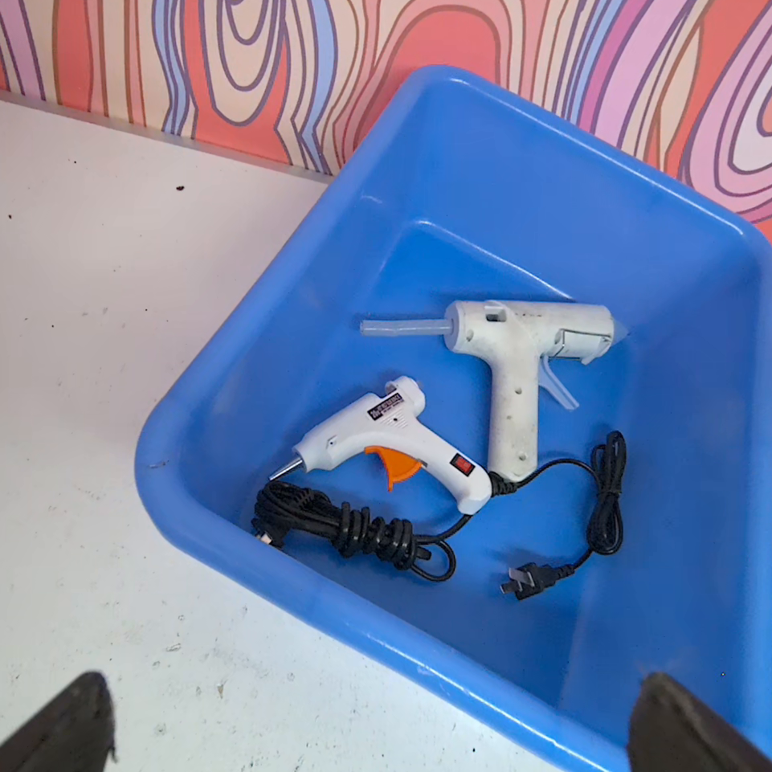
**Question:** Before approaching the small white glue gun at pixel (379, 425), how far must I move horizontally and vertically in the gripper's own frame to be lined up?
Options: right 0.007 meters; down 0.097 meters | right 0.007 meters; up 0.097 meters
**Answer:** right 0.007 meters; down 0.097 meters

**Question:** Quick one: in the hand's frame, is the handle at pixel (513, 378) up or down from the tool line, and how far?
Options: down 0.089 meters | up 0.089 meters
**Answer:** down 0.089 meters

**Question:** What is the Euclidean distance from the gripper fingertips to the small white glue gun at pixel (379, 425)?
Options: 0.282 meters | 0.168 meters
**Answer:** 0.282 meters

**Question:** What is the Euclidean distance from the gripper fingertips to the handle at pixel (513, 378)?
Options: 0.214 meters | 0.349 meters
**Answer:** 0.349 meters

